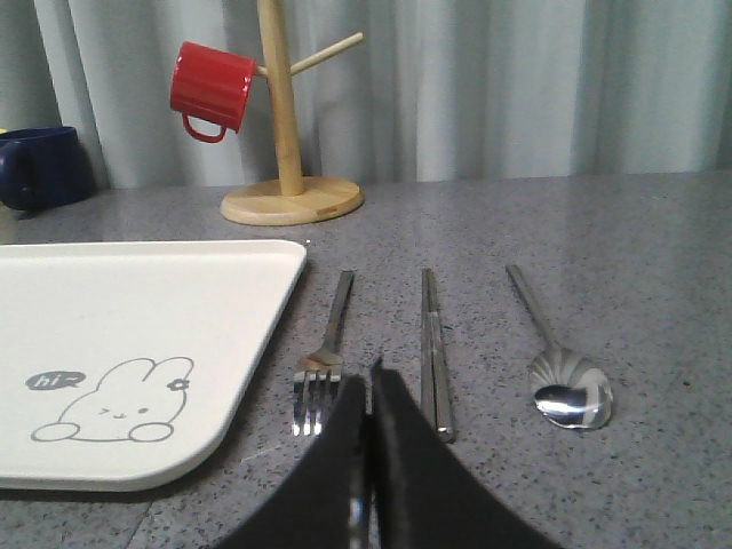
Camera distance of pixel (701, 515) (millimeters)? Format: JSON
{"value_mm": 207}
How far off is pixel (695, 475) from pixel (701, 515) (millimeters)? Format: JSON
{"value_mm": 22}
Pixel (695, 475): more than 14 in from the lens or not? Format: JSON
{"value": false}
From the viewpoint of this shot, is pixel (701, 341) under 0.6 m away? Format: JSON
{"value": true}
